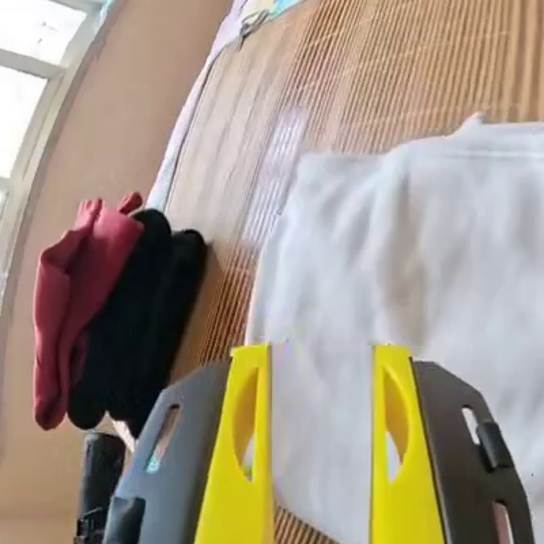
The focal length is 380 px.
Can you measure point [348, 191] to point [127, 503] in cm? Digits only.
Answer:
26.0
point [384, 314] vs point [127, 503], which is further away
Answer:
point [384, 314]
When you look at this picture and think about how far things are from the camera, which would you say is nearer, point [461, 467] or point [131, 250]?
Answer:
point [461, 467]
